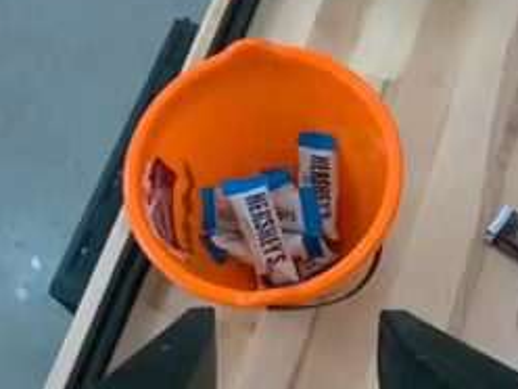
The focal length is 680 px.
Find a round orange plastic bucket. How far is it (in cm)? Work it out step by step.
Position in the image: (270, 90)
Endpoints: (144, 117), (384, 236)
Span in pixels = √((384 - 144)² + (236 - 117)²) = 268 px
True span ≈ 16.8 cm
Distance = focal length × true span / span in pixels = 680 × 16.8 / 268 = 42.6 cm
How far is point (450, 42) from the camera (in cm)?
56.4
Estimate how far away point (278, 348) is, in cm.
50.8
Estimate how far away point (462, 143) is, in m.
0.54
